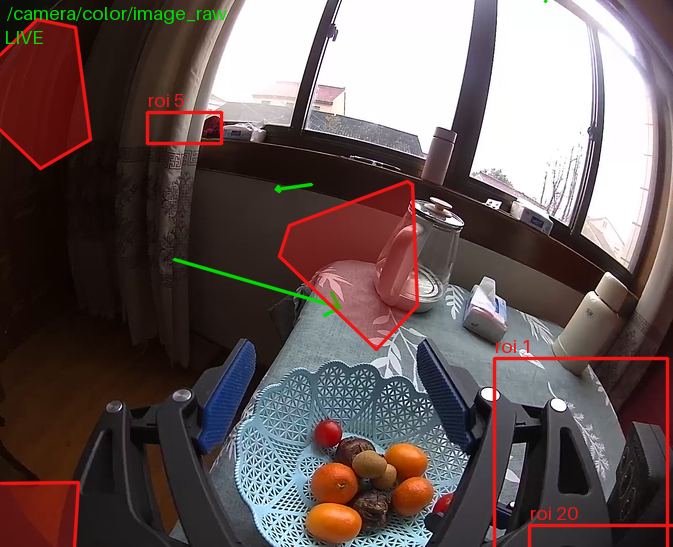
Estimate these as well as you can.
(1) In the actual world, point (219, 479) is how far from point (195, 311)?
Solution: Best guess: 0.997 metres.
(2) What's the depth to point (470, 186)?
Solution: Around 0.717 metres.
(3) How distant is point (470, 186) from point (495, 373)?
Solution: Estimated: 0.604 metres.
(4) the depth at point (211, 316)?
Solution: Around 0.998 metres.
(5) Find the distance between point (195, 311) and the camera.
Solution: About 1.015 metres.
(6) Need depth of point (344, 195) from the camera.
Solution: That's 0.690 metres.
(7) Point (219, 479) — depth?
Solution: The camera is 0.158 metres from point (219, 479).
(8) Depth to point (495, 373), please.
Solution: I'd estimate 0.355 metres.
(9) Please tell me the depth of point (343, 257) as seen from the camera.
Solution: Somewhere near 0.765 metres.
